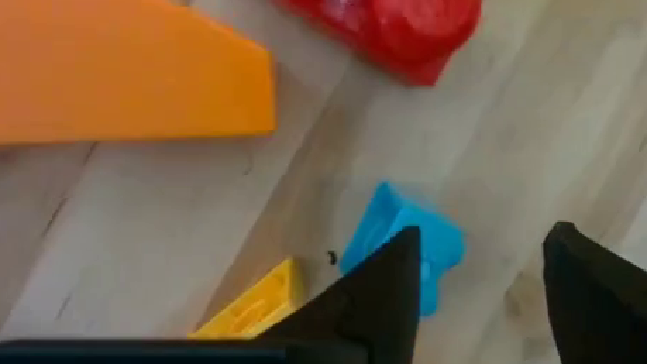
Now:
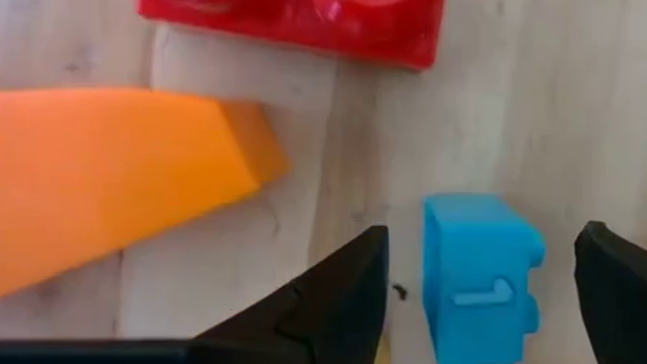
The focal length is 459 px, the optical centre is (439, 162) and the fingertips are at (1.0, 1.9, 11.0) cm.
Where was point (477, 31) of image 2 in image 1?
[466, 73]
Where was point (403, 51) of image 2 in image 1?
[414, 69]
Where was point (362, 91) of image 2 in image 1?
[364, 86]
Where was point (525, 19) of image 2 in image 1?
[507, 75]
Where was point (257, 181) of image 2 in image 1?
[274, 125]
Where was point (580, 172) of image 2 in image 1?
[506, 201]
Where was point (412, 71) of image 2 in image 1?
[406, 85]
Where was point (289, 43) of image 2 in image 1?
[334, 29]
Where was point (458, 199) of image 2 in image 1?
[411, 195]
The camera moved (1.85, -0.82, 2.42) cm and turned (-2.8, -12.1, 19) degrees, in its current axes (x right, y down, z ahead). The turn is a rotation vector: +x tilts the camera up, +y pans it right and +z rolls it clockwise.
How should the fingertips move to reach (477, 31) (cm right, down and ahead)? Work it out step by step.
Match in image 1: (466, 73)
Lens distortion: small
With the camera's turn undone = (466, 73) rotated by (2.8, 12.1, -19) degrees = (529, 26)
Disparity in x = 529 - 477 = 52 px
Pixels from centre = 529 - 439 = 90 px
Depth = (focal length * move right - pixels from centre * move ahead) / disparity = (459 * 1.85 - 90 * 2.42) / 52 = (849.15 - 217.8) / 52 = 631.35 / 52 = 12.1 cm
Right of the camera = (x - centre x) * depth / focal length = (477 - 439) * 12.1 / 459 = 1.0 cm
Down from the camera = (y - centre y) * depth / focal length = (31 - 162) * 12.1 / 459 = -3.5 cm
Offset = (right, down, depth) - fingertips = (1.0, -3.5, 12.1) - (1.0, 1.9, 11.0) = (0.0, -5.4, 1.1) cm
Between the fingers? no
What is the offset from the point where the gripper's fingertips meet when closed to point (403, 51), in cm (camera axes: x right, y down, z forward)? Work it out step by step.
Match in image 1: (414, 69)
Lens distortion: small
With the camera's turn undone = (414, 69) rotated by (2.8, 12.1, -19) degrees = (477, 43)
Disparity in x = 477 - 403 = 74 px
Pixels from centre = 477 - 439 = 38 px
Depth = (focal length * move right - pixels from centre * move ahead) / disparity = (459 * 1.85 - 38 * 2.42) / 74 = (849.15 - 91.96) / 74 = 757.19 / 74 = 10.2 cm
Right of the camera = (x - centre x) * depth / focal length = (403 - 439) * 10.2 / 459 = -0.8 cm
Down from the camera = (y - centre y) * depth / focal length = (51 - 162) * 10.2 / 459 = -2.5 cm
Offset = (right, down, depth) - fingertips = (-0.8, -2.5, 10.2) - (1.0, 1.9, 11.0) = (-1.8, -4.4, -0.8) cm
Between the fingers? no
